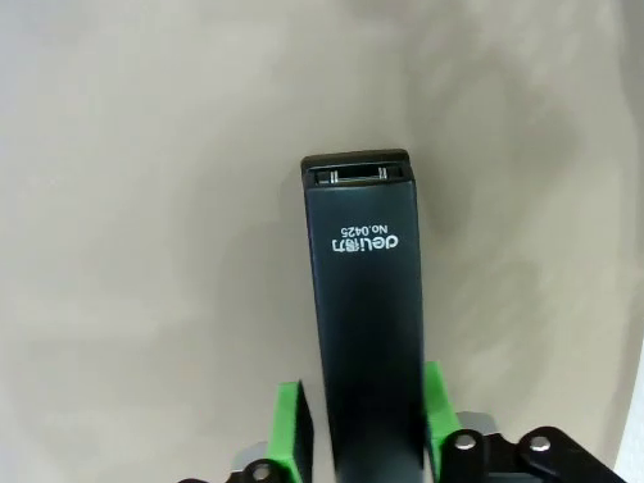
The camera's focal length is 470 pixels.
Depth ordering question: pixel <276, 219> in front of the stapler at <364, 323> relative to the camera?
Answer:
no
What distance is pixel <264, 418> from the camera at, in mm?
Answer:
186 mm
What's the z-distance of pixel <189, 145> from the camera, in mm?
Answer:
146 mm
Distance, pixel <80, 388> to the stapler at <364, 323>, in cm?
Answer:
13.0 cm
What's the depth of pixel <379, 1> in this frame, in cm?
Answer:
13.5 cm
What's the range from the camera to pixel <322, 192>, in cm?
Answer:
12.4 cm
